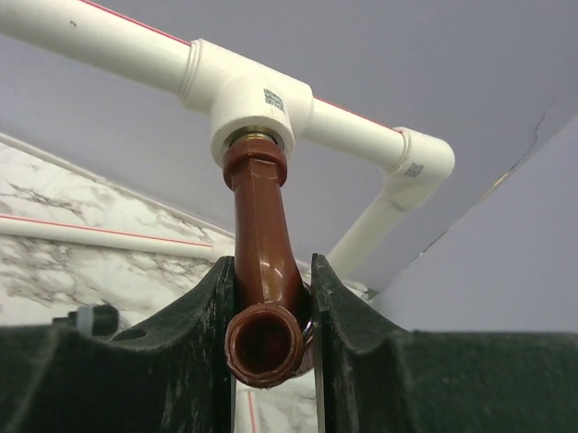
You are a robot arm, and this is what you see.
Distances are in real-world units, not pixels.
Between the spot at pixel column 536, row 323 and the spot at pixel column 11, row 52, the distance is 29.9 inches.
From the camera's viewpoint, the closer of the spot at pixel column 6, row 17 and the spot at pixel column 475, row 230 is the spot at pixel column 6, row 17.
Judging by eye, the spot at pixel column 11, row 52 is 19.2 inches from the camera.
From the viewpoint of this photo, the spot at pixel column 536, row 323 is 16.6 inches away.
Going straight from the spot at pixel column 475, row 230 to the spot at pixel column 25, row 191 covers 26.8 inches.
